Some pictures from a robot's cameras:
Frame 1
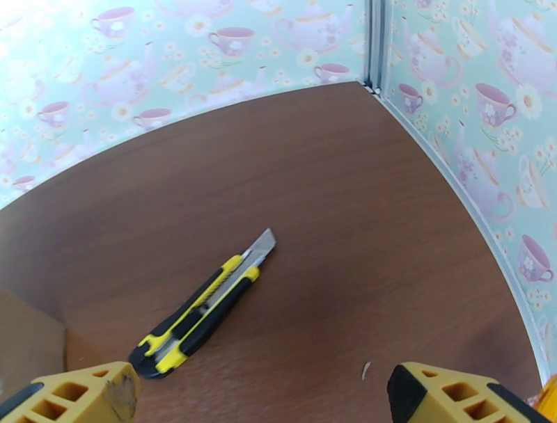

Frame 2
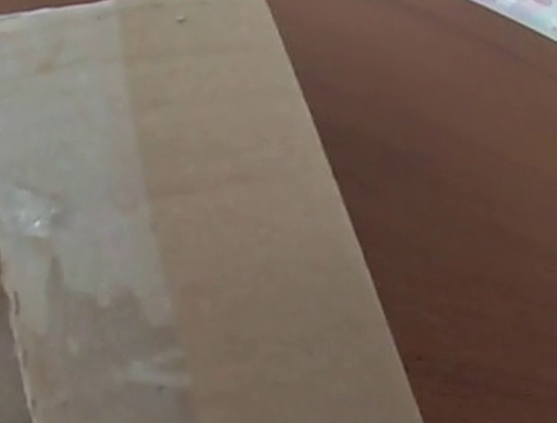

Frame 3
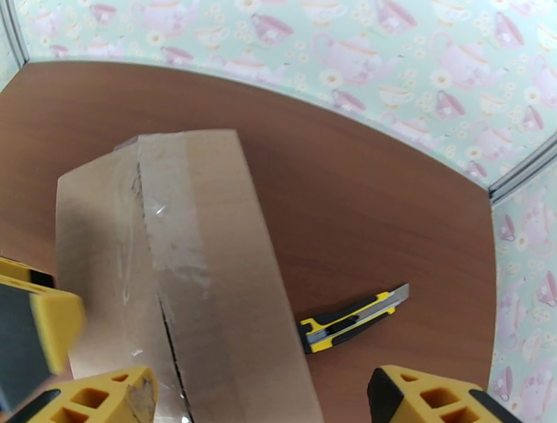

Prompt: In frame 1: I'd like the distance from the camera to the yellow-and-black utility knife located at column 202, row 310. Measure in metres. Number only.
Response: 0.238

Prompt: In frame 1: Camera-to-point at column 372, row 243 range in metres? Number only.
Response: 0.265

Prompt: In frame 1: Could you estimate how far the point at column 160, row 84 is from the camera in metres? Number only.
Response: 0.399

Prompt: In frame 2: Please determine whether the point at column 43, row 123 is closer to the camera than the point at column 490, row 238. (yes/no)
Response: Yes.

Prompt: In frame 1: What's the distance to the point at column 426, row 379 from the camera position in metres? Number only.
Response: 0.070

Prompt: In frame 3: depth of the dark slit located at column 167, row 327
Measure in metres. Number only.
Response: 0.139

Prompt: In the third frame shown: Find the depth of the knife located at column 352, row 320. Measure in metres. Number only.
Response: 0.313

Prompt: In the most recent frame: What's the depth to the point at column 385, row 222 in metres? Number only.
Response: 0.387

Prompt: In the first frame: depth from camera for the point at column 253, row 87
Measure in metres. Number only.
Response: 0.451

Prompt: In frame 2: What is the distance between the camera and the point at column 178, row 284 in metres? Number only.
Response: 0.105

